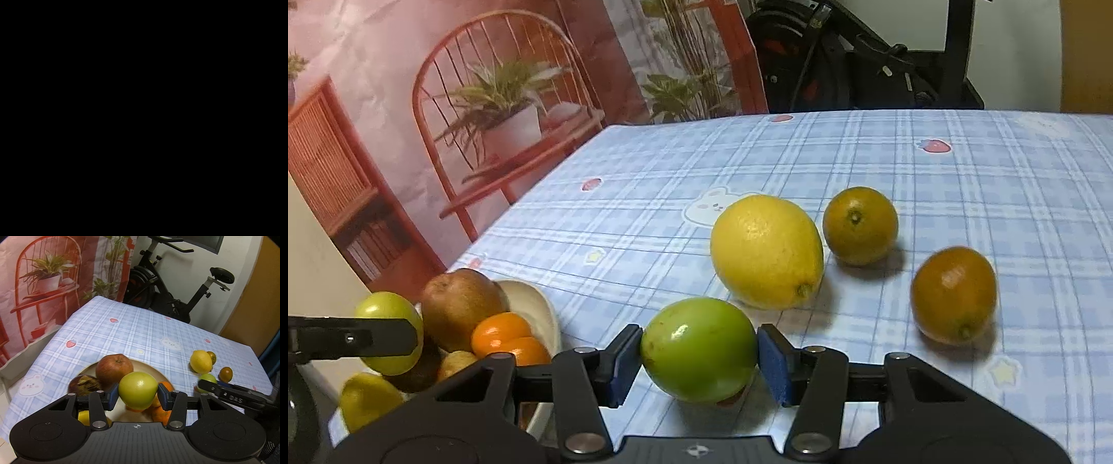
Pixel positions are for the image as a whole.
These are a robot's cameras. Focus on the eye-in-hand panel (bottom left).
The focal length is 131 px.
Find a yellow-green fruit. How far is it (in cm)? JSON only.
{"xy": [138, 389], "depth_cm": 12.8}
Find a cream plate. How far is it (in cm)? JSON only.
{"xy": [91, 368], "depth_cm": 22.3}
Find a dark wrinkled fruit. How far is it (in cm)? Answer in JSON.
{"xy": [82, 385], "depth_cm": 15.8}
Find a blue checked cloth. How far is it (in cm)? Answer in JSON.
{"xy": [131, 334], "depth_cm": 36.3}
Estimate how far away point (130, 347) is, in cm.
32.3
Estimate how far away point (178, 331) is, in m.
0.442
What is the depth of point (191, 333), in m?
0.457
